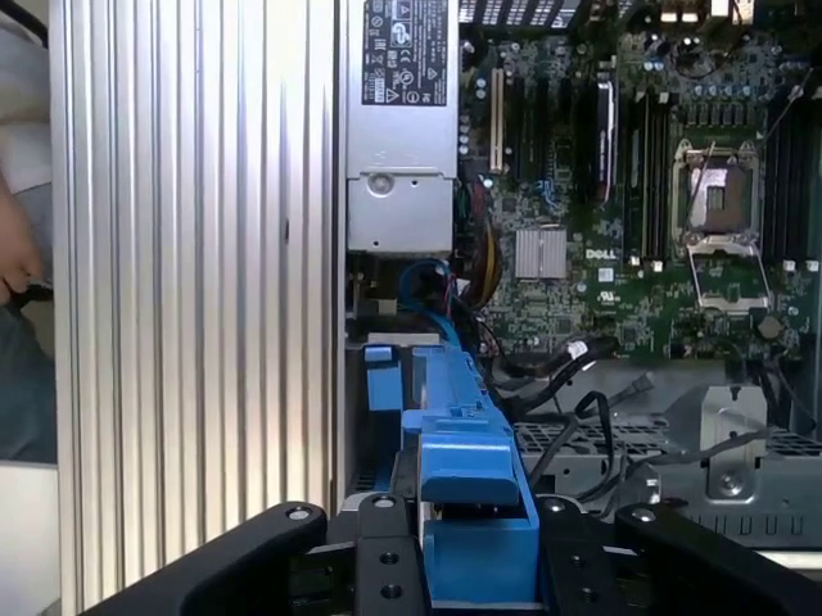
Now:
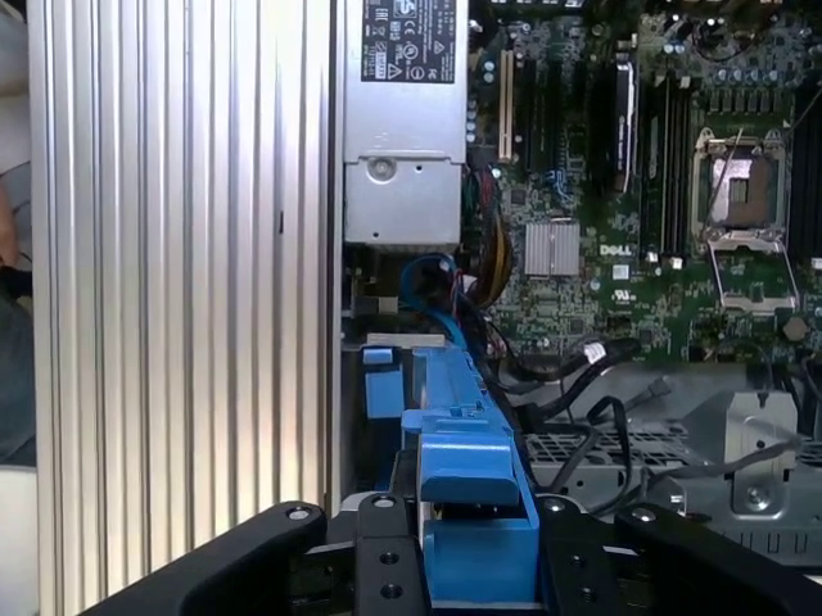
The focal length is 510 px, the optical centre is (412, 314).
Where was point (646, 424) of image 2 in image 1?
[632, 417]
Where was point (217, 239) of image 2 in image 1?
[227, 246]
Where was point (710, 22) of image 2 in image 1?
[687, 41]
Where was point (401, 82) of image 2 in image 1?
[398, 105]
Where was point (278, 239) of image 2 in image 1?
[284, 245]
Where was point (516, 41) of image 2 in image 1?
[506, 60]
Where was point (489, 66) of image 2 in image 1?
[481, 83]
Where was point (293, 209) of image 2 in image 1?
[298, 218]
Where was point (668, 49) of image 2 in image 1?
[648, 66]
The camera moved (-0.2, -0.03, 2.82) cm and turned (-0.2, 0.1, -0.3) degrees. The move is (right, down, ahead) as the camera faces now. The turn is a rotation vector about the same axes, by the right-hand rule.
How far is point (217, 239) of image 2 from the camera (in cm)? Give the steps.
Match in image 1: (227, 246)
Lens distortion: small
Without the rotation = (227, 246) rotated by (0.2, -0.1, 0.3) degrees = (226, 243)
Shift in x = 226 − 217 = 9 px, too small to triangulate
Estimated depth ≈ 43.9 cm
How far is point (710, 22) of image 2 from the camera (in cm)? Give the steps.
Match in image 1: (687, 41)
Lens distortion: small
Without the rotation = (687, 41) rotated by (0.2, -0.1, 0.3) degrees = (688, 40)
Shift in x = 688 − 710 = -22 px
Pixels from centre = 688 − 412 = 276 px
Depth = (focal length × move right − pixels from centre × move ahead) ÷ shift = (510 × (-0.2) − 276 × 2.82) ÷ (-22) = (-102 − 778.32) ÷ (-22) = -880.32 ÷ (-22) = 40.0 cm
